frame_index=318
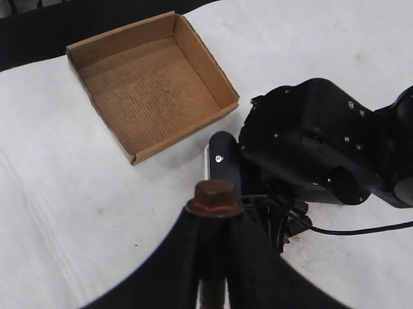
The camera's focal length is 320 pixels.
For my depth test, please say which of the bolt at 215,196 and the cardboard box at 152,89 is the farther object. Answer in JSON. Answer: {"result": "cardboard box"}
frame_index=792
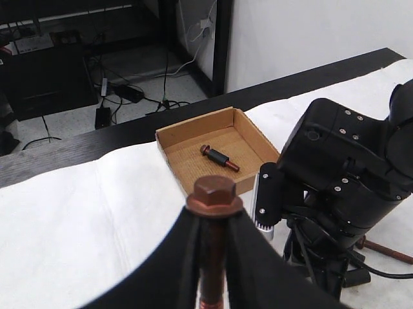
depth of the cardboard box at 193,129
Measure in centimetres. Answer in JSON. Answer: {"result_cm": 56.6}
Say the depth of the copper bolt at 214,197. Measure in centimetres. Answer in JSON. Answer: {"result_cm": 10.5}
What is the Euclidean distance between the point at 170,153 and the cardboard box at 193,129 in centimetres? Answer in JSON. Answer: {"result_cm": 5.9}
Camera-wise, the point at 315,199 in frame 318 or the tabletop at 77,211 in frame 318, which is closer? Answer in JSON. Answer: {"result": "point at 315,199 in frame 318"}
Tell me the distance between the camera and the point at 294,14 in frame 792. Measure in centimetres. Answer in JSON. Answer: {"result_cm": 109.1}
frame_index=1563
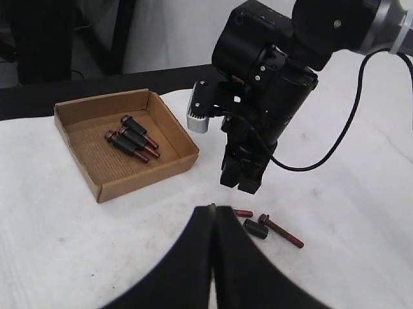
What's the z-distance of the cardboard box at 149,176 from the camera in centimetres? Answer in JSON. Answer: {"result_cm": 43.5}
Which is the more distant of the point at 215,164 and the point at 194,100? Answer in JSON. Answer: {"result": "point at 215,164"}
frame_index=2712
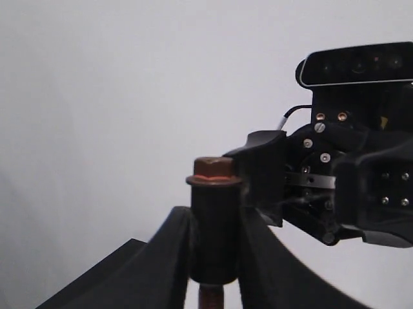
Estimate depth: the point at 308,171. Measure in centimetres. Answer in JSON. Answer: {"result_cm": 19.9}
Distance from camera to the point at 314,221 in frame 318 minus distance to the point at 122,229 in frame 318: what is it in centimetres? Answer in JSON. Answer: {"result_cm": 7.7}
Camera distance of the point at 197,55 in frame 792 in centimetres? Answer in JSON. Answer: {"result_cm": 189.3}
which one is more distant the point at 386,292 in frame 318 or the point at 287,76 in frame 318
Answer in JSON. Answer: {"result": "point at 287,76 in frame 318"}
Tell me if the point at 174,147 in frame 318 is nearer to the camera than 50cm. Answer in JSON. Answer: {"result": true}
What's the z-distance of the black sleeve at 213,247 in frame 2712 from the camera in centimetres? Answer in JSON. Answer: {"result_cm": 10.4}
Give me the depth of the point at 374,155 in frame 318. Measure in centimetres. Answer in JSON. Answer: {"result_cm": 22.2}
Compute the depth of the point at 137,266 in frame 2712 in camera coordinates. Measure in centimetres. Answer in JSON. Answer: {"result_cm": 7.6}
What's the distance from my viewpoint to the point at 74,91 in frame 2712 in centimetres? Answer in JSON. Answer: {"result_cm": 78.4}
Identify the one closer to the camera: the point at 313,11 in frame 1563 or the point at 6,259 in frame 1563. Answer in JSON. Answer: {"result": "point at 313,11 in frame 1563"}
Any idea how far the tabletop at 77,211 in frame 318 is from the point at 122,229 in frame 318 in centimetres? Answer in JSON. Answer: {"result_cm": 5.2}
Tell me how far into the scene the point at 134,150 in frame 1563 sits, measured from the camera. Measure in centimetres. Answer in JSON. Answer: {"result_cm": 47.3}
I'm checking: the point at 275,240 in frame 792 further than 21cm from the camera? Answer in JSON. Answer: {"result": true}
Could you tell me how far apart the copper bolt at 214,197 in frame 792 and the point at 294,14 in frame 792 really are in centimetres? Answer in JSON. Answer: {"result_cm": 112.3}
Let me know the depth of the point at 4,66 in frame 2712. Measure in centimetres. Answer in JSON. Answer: {"result_cm": 82.4}
